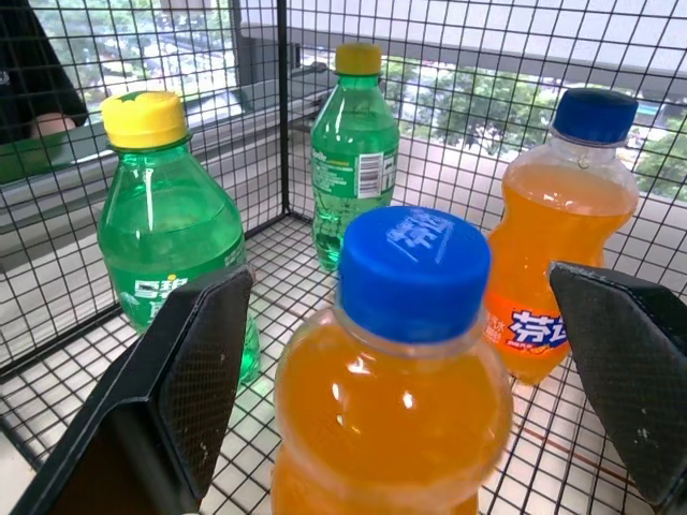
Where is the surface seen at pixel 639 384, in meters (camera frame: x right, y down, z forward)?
(0.051, 0.022, 0.071)

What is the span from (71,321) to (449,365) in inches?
10.89

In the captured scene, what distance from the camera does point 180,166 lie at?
6.72 inches

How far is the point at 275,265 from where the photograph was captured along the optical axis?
13.40 inches

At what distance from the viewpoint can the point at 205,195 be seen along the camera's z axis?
0.179 meters

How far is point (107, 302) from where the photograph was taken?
0.965 feet

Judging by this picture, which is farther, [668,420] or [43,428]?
[43,428]

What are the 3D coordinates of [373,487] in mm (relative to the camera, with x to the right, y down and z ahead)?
(7, 48, 86)

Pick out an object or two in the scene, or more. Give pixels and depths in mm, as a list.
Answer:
- orange soda bottle (398,376): 86 mm

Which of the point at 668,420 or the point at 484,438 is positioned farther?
the point at 484,438

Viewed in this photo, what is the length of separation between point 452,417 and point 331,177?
213mm

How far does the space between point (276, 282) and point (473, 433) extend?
0.244 meters

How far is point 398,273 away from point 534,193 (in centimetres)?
13.8

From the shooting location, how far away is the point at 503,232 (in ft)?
0.697

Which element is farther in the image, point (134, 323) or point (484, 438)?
point (134, 323)

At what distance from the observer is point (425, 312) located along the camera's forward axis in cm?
7.7

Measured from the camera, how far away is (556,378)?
0.253 metres

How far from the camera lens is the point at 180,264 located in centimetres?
17.2
